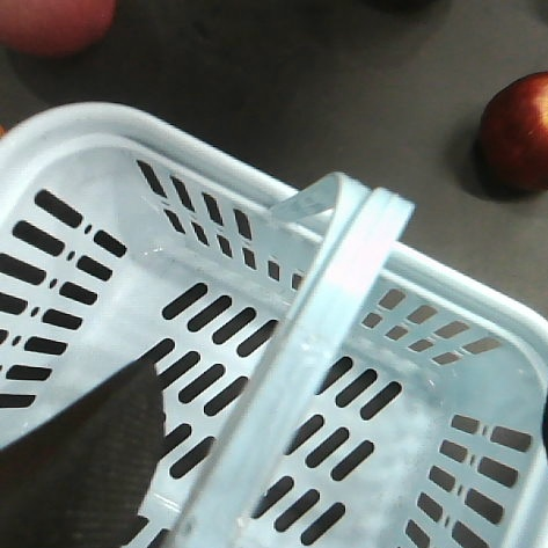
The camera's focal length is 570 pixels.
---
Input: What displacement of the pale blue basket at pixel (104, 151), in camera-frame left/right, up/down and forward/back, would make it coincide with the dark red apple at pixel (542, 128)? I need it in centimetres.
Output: 22.7cm right; 3.0cm up; 8.8cm forward
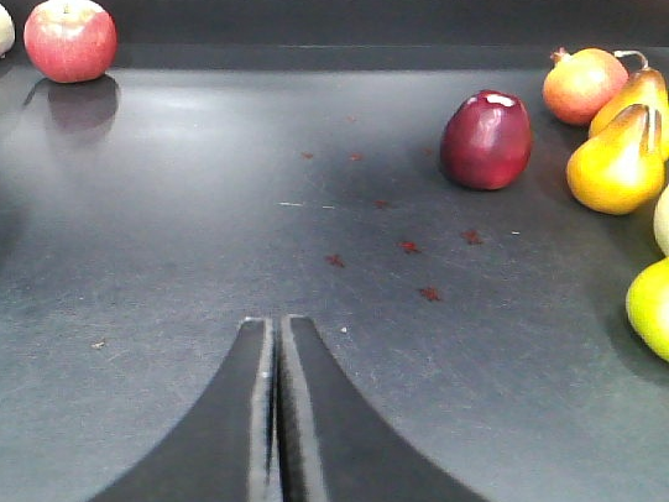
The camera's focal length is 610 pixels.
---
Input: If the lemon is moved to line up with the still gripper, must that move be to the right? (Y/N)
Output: N
